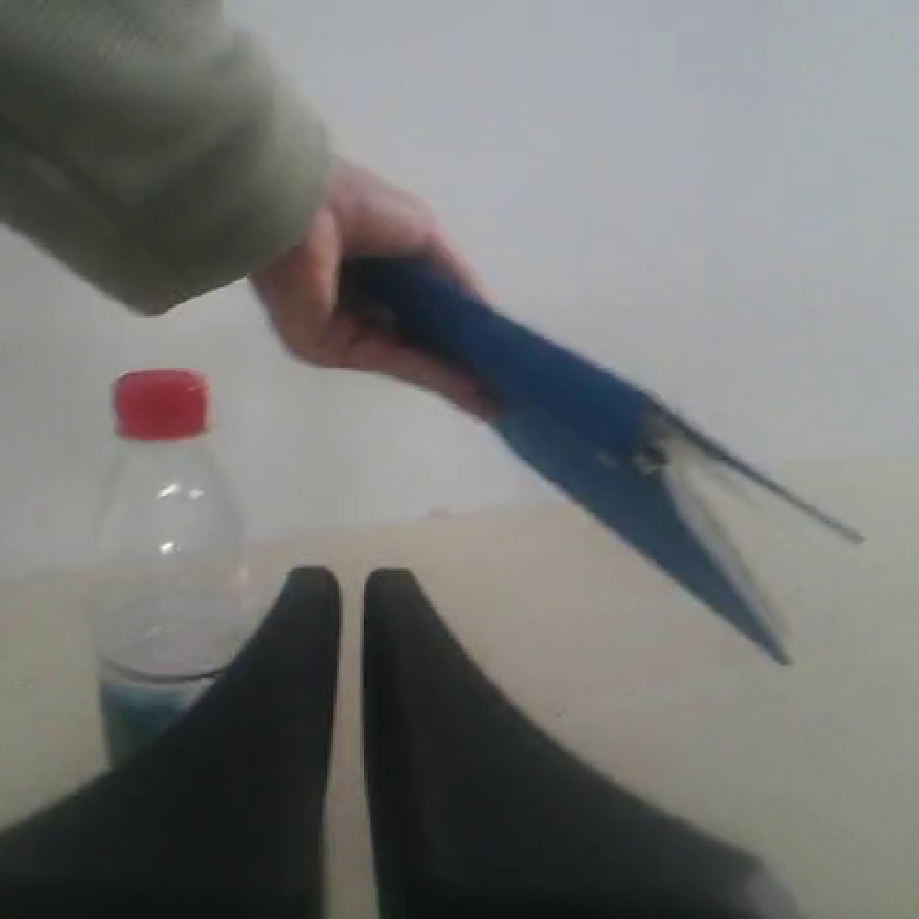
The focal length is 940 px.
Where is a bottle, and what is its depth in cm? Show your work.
Pixel: (171, 604)
Opposite edges: (103, 569), (244, 554)
Size in the image = sqrt((244 - 103)**2 + (569 - 554)**2) = 142 px
True size ~ 5.2 cm
Distance = focal length * true size / size in the image = 940 * 5.2 / 142 = 34.4 cm
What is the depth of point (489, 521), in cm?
76.4
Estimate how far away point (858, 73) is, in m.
0.778
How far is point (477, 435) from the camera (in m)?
0.773
